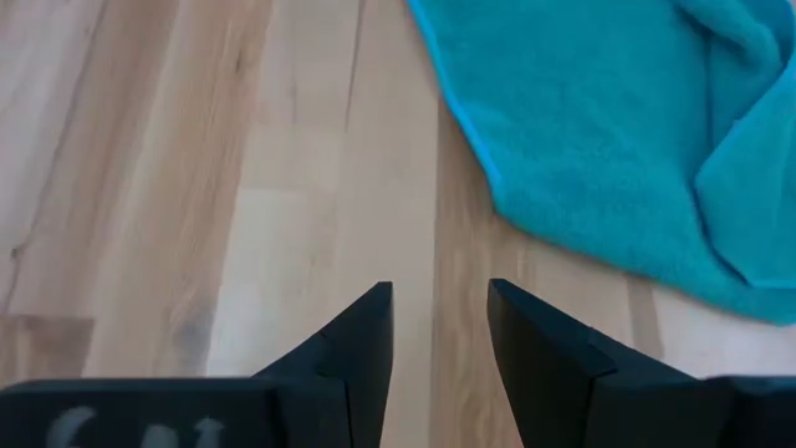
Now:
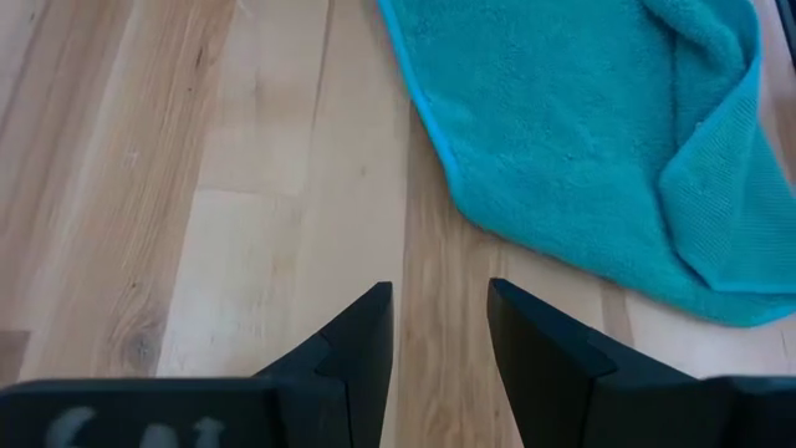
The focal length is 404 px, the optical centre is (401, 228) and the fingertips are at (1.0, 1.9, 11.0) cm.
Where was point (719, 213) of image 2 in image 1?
[757, 211]
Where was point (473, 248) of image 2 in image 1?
[500, 246]
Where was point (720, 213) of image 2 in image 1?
[758, 211]
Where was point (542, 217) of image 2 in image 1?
[580, 216]
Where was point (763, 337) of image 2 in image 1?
out of view
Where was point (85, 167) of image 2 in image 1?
[138, 168]
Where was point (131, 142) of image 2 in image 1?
[179, 144]
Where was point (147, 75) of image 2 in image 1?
[191, 80]
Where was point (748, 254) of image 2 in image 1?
[787, 251]
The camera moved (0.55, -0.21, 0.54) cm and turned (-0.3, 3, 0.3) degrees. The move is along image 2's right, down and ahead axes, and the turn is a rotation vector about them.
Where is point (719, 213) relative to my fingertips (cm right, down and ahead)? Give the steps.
In image 1: (757, 211)
Lens distortion: small
With the camera's turn undone = (757, 211) rotated by (0.3, -3, -0.3) degrees = (721, 208)
Shift in y = 208 - 213 = -5 px, too small to triangulate
Estimated depth ≈ 19.0 cm
Right of the camera ≈ 15.2 cm
Down from the camera ≈ -0.7 cm
Offset = (right, down, depth) - fingertips = (15.2, -0.7, 19.0) - (1.0, 1.9, 11.0) = (14.2, -2.6, 8.0) cm
Between the fingers? no
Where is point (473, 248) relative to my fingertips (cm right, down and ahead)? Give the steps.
In image 1: (500, 246)
Lens distortion: small
With the camera's turn undone = (500, 246) rotated by (0.3, -3, -0.3) degrees = (478, 243)
Shift in x = 478 - 473 = 5 px, too small to triangulate
Estimated depth ≈ 17.9 cm
Right of the camera = (x - centre x) * depth / focal length = (473 - 401) * 17.9 / 404 = 3.2 cm
Down from the camera = (y - centre y) * depth / focal length = (248 - 228) * 17.9 / 404 = 0.9 cm
Offset = (right, down, depth) - fingertips = (3.2, 0.9, 17.9) - (1.0, 1.9, 11.0) = (2.2, -1.0, 6.9) cm
Between the fingers? no
